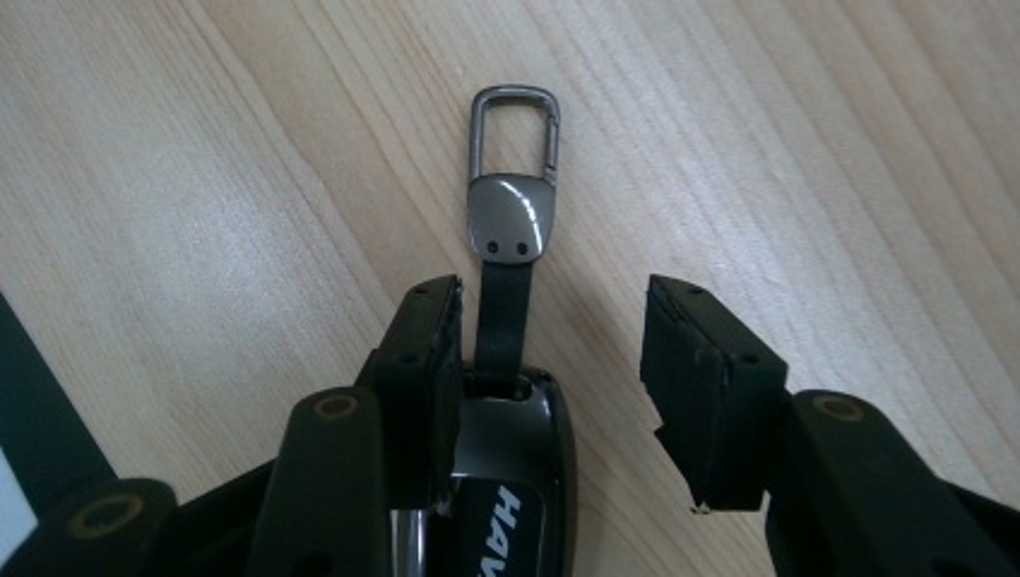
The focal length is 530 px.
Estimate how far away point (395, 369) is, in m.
0.071
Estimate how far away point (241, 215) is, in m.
0.133
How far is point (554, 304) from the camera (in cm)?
13.1
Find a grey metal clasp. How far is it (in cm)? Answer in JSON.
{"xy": [511, 198], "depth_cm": 12.0}
